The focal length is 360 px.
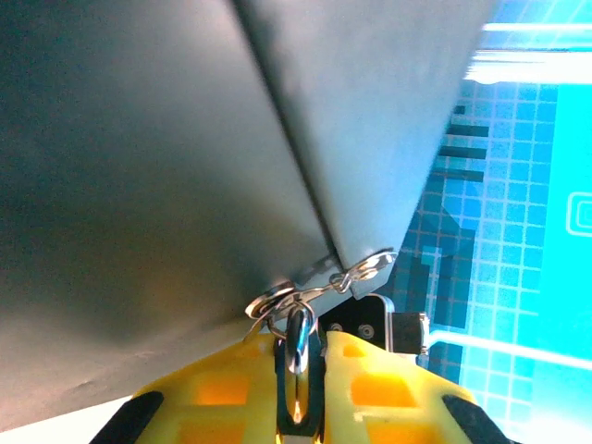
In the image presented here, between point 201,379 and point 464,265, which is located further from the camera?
point 464,265

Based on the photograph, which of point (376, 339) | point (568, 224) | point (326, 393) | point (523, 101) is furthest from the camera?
point (523, 101)

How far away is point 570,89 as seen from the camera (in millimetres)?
636

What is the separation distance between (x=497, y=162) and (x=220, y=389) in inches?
27.84

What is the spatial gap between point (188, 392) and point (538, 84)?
797 millimetres

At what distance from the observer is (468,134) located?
2.188ft

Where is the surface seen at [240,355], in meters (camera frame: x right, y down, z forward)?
(-0.012, 0.029, 0.076)

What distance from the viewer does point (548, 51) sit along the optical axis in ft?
2.038

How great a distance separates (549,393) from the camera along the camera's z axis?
22.75 inches

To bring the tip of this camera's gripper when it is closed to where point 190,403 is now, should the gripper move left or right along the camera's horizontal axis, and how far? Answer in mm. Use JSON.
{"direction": "left", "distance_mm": 19}

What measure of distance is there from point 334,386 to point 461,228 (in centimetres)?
65.0

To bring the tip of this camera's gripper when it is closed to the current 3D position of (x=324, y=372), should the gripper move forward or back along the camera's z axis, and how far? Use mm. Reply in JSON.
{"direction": "back", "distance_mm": 22}

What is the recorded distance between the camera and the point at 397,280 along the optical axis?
0.657 meters

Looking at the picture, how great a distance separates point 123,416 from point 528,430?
0.728 meters

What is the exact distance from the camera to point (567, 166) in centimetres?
62.1

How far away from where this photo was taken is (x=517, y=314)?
605 mm

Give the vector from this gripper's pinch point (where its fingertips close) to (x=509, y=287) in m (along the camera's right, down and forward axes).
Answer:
(0.365, 0.079, 0.521)

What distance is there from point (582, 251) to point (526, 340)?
0.580 feet

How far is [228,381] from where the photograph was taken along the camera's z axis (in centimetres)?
7.0

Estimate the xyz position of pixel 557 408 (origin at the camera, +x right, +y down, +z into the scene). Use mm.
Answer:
(420, 300, 572)

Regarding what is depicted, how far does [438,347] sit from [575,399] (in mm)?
214

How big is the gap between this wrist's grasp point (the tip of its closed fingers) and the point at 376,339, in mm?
121

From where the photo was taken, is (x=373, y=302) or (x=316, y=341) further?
(x=373, y=302)

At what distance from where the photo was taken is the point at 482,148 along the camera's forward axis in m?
0.658

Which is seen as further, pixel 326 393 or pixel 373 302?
pixel 373 302

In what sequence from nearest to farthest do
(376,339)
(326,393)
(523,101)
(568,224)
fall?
(326,393), (376,339), (568,224), (523,101)

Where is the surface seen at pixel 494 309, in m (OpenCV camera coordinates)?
(0.341, 0.151, 0.614)
